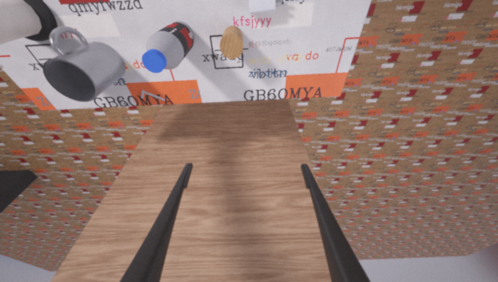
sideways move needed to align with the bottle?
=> 12.0 cm left.
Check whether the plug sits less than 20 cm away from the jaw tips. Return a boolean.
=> False
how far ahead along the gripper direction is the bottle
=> About 19.9 cm.
